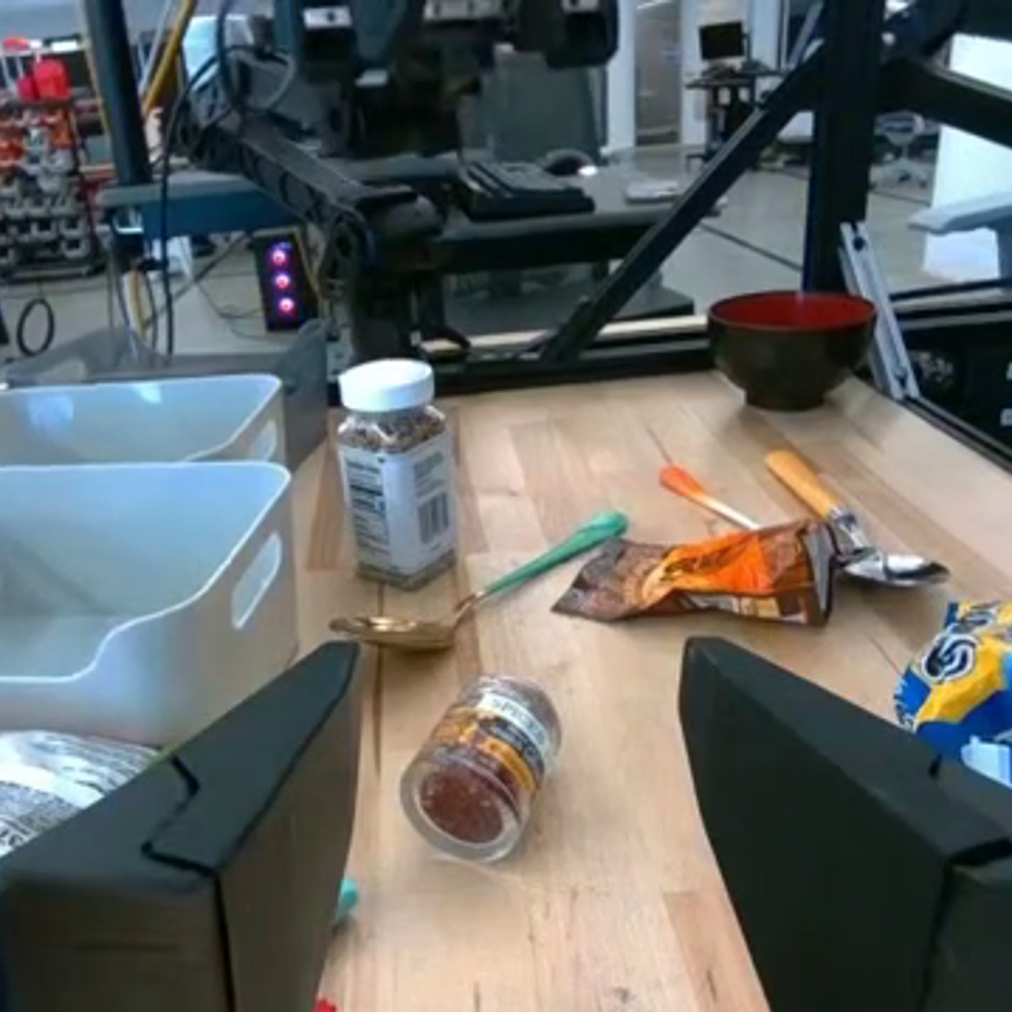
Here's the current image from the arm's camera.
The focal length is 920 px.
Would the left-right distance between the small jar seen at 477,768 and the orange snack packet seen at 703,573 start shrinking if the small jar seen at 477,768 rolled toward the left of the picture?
No.

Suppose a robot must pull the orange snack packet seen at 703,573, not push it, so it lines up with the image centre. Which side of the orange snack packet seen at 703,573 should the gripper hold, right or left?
Left.

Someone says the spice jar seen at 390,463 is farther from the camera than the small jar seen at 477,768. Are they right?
Yes.

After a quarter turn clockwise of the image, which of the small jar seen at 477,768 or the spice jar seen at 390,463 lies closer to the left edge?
The small jar.

